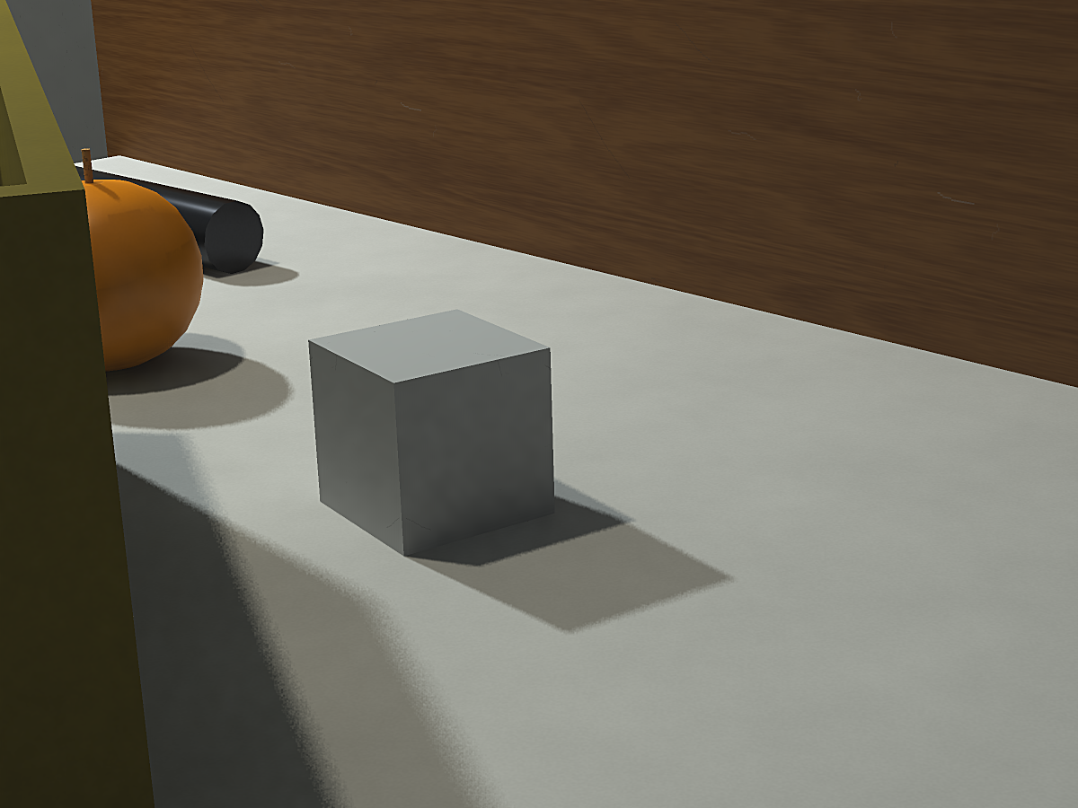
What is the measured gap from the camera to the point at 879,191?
0.547 m

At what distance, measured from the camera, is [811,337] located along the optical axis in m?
0.565

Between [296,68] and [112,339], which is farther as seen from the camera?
[296,68]

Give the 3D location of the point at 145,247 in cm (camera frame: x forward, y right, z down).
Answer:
(52.7, -11.5, -4.6)

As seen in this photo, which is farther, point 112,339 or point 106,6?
point 106,6

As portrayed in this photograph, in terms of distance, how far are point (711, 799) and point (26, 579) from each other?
12.9cm

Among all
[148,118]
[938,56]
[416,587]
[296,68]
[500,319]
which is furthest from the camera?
[148,118]

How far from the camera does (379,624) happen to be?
38.0 centimetres

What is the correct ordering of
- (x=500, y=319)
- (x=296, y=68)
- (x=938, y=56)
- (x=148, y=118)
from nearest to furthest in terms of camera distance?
(x=938, y=56) → (x=500, y=319) → (x=296, y=68) → (x=148, y=118)

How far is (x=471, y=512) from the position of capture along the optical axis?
0.421m

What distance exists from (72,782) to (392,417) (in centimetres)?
16.3

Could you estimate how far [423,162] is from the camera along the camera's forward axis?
0.708m

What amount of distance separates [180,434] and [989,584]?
226 mm

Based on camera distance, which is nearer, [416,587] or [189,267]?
[416,587]

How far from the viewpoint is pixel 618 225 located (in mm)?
635

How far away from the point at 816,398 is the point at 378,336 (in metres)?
0.140

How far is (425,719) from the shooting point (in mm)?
341

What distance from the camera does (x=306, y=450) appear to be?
48.2cm

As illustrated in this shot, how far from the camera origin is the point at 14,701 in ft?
0.808

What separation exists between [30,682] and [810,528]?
0.724 feet

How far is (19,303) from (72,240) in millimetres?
11

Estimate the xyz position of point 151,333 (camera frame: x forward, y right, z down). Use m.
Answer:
(0.534, -0.115, -0.021)

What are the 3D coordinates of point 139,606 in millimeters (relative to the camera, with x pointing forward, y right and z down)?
(392, -87, 44)
